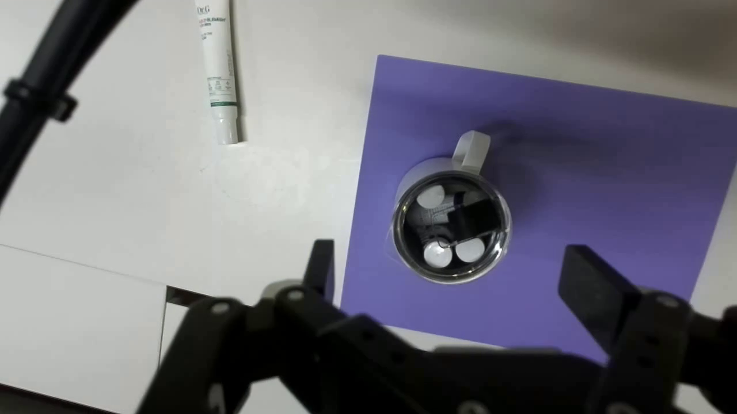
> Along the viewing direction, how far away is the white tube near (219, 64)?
37.3 centimetres.
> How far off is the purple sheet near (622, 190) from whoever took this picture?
38.7 centimetres.
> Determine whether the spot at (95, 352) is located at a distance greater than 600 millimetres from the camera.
No.
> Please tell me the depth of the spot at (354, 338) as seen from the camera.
9.1 centimetres.
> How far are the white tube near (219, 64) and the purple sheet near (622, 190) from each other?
38.0 centimetres.
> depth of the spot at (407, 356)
8.5 centimetres.
